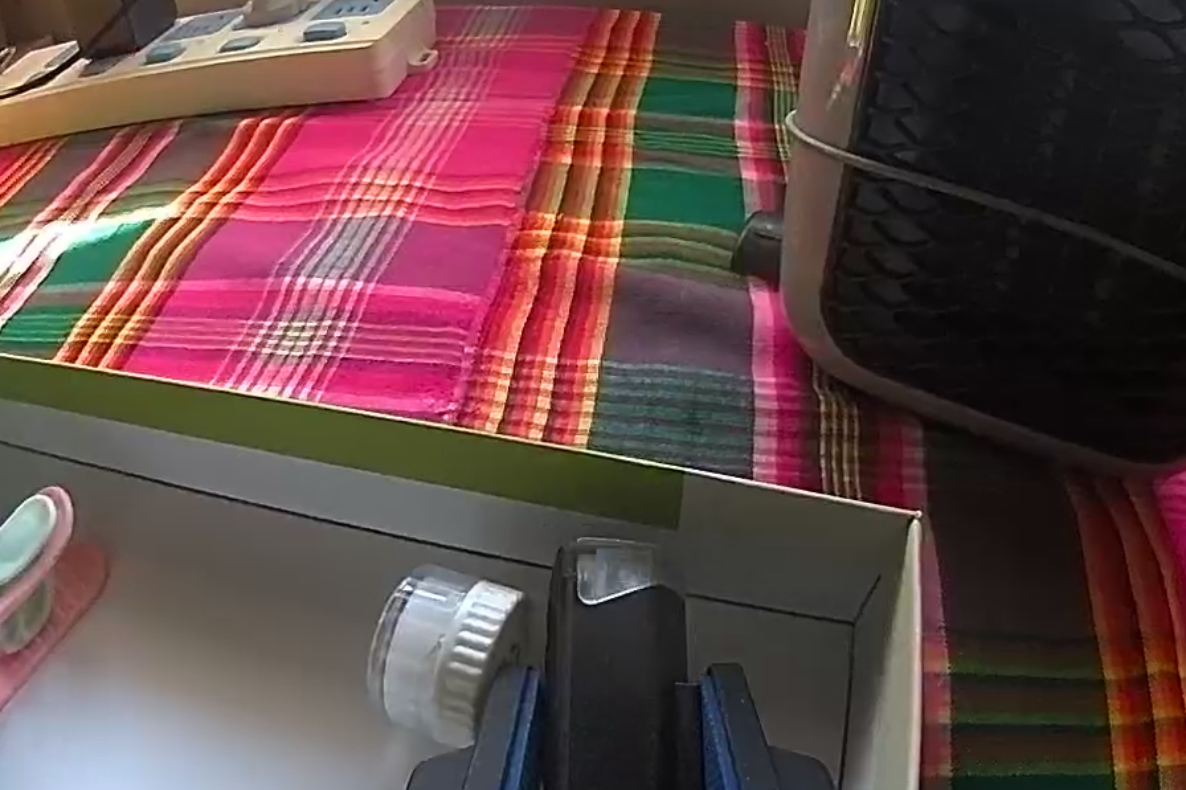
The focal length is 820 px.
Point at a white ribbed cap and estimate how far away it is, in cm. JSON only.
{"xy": [452, 633], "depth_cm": 11.7}
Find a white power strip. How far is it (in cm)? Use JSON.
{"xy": [348, 46], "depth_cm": 27.2}
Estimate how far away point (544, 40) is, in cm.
33.0
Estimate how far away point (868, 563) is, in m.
0.13
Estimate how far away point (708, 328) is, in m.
0.20
